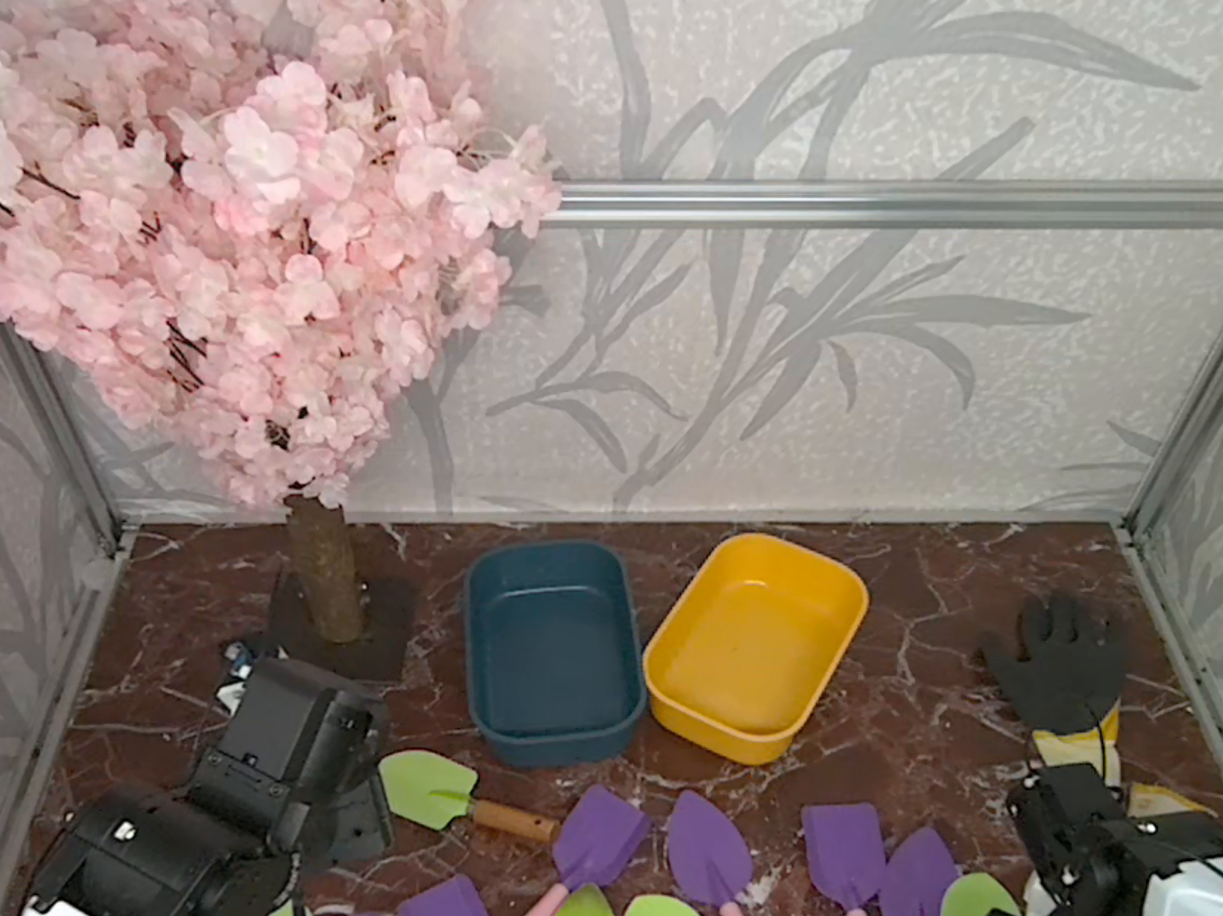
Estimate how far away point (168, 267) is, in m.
0.746
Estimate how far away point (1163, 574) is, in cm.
124.2
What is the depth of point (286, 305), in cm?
71.9
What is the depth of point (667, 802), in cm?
99.7
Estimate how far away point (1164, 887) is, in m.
0.587
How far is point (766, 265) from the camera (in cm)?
104.0
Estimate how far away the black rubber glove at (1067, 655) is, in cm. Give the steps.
True size ~ 11.3 cm
Edge pixels: (1012, 633), (1122, 677)
Size in pixels = sqrt((1122 - 1012)**2 + (677 - 633)**2) = 118 px
Focal length ~ 1090 px
Depth = focal length * true size / size in pixels = 1090 * 11.3 / 118 = 104.4 cm
